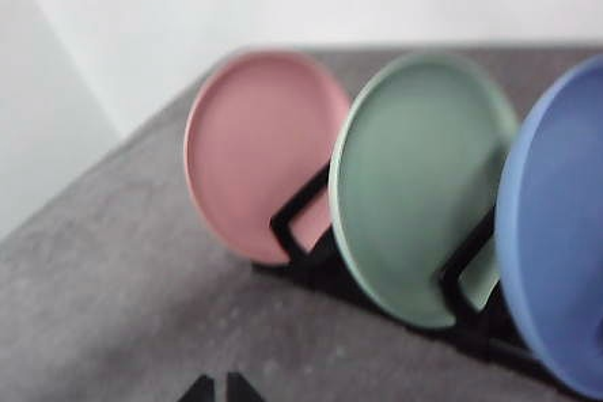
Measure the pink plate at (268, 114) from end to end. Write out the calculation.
Real span ≈ 18.4 cm
Opposite edges: (218, 235), (293, 53)
Span in the image = √((293 − 218)² + (235 − 53)²) = 197 px
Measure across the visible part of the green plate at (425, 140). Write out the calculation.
Real span ≈ 18.6 cm
Opposite edges: (373, 298), (453, 55)
Span in the image = √((453 − 373)² + (298 − 55)²) = 256 px
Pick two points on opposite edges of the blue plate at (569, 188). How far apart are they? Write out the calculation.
Real span ≈ 17.2 cm
Opposite edges: (568, 72), (568, 386)
Span in the image = 386 − 72 = 314 px
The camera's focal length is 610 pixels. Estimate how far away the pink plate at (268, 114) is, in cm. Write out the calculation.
Depth = focal length × real span ÷ span in the image = 610 × 18.4 ÷ 197 = 57.0 cm
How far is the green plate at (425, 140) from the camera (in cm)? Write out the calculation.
Depth = focal length × real span ÷ span in the image = 610 × 18.6 ÷ 256 = 44.3 cm
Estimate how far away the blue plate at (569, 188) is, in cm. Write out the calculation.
Depth = focal length × real span ÷ span in the image = 610 × 17.2 ÷ 314 = 33.4 cm
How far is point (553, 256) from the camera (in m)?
0.366
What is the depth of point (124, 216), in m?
0.828
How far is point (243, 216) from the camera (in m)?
0.572
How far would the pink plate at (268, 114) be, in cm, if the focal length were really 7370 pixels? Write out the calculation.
Depth = focal length × real span ÷ span in the image = 7370 × 18.4 ÷ 197 = 688.4 cm
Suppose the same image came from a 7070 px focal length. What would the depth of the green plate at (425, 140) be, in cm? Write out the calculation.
Depth = focal length × real span ÷ span in the image = 7070 × 18.6 ÷ 256 = 513.7 cm
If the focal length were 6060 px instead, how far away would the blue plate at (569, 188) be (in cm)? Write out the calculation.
Depth = focal length × real span ÷ span in the image = 6060 × 17.2 ÷ 314 = 331.9 cm
